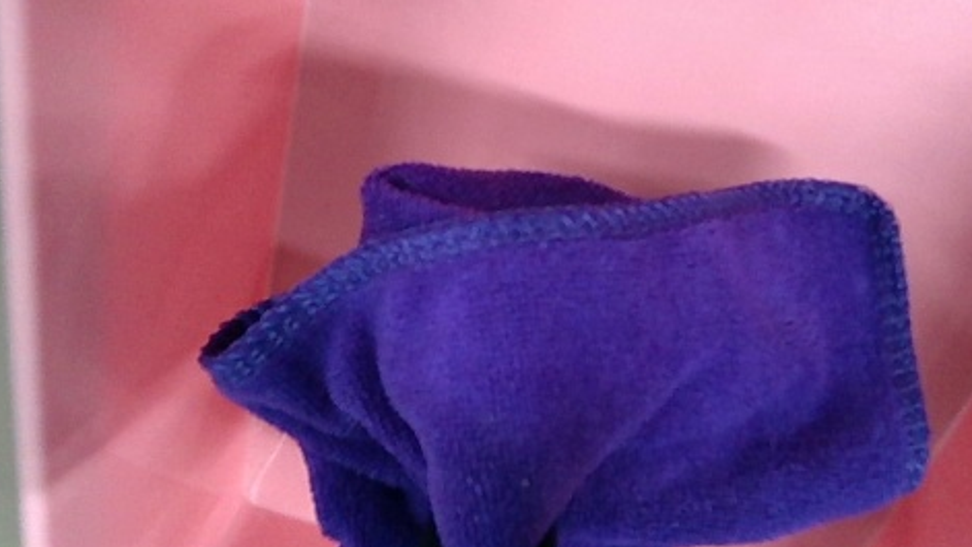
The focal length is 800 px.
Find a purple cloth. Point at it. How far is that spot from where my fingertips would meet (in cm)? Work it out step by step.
Where the fingertips would meet: at (499, 541), depth ≈ 16.4 cm
Purple cloth: at (535, 351), depth ≈ 13.3 cm
Ahead = object depth − fingertip depth = 13.3 − 16.4 = -3.1 cm
Right of the fingertips ≈ 0.8 cm
Down from the fingertips ≈ -4.3 cm
Straight-line distance = √(ahead² + right² + down²) = √((-3.1)² + 0.8² + (-4.3)²) = 5.4 cm
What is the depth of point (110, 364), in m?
0.172
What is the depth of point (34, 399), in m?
0.149
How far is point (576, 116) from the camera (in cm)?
21.8
